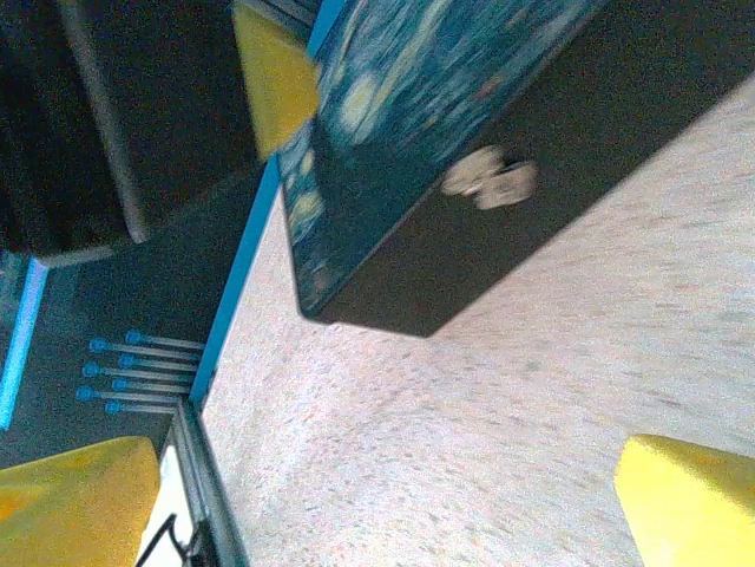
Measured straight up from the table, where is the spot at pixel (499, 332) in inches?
0.0
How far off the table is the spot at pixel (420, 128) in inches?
3.4
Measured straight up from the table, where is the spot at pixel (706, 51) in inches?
1.3
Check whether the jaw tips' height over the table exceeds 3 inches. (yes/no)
yes
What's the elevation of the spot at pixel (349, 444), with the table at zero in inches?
0.0
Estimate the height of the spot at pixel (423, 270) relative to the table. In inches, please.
2.1
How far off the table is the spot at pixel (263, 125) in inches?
6.4
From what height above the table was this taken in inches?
7.8
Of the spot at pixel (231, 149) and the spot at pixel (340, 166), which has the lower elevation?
spot at pixel (340, 166)
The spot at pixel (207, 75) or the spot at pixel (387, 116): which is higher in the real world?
spot at pixel (207, 75)
